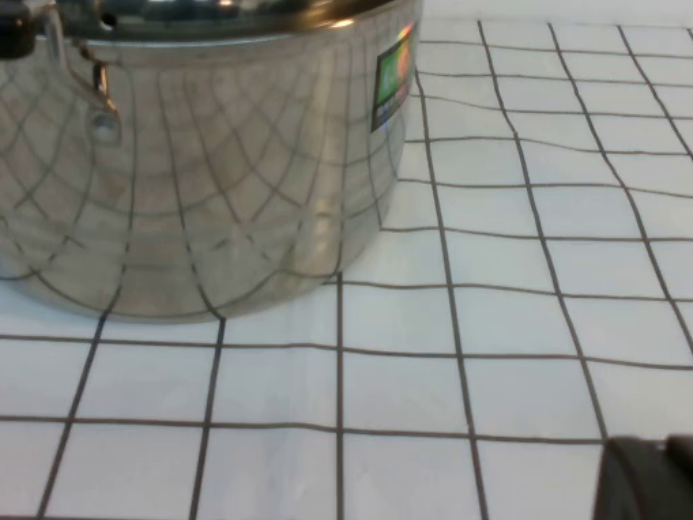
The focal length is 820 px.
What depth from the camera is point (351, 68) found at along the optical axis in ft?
0.937

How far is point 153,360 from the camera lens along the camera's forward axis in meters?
0.322

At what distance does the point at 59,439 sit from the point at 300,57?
0.157m

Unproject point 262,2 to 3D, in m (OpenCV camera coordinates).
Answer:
(-0.026, -0.080, 0.259)

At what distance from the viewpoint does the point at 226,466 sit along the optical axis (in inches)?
11.34

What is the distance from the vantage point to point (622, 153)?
0.460 m

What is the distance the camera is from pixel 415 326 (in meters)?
0.347

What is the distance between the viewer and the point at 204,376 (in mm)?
318

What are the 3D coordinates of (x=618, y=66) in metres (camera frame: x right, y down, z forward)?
(0.173, -0.124, 0.537)

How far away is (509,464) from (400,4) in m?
0.166

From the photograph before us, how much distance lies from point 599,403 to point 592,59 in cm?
29.1

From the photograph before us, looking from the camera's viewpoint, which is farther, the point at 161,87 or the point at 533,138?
the point at 533,138

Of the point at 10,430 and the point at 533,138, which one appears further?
the point at 533,138

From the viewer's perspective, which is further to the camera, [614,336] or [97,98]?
[614,336]

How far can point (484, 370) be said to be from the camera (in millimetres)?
332

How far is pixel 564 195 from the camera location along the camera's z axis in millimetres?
426

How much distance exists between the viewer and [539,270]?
14.98 inches

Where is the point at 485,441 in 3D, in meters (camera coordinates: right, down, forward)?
(0.051, 0.067, 0.305)

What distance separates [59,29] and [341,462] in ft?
0.554

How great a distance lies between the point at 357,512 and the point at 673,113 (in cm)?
33.5

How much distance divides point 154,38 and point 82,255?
0.104m
